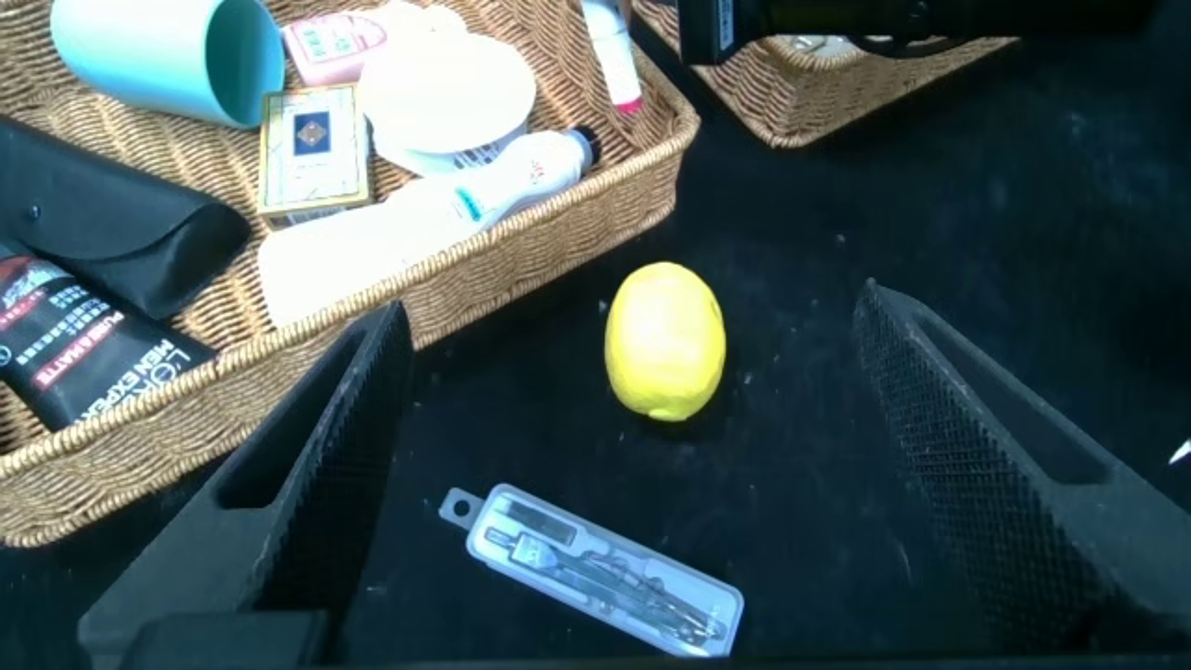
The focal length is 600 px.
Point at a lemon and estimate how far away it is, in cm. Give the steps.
Location: (665, 341)
Endpoints: (666, 261), (666, 421)
Size in the image = 421 - 261 = 160 px
True size ≈ 7.9 cm
Distance = focal length × true size / size in the image = 600 × 7.9 / 160 = 29.6 cm
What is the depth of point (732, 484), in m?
0.304
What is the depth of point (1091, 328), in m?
0.355
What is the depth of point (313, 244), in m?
0.320
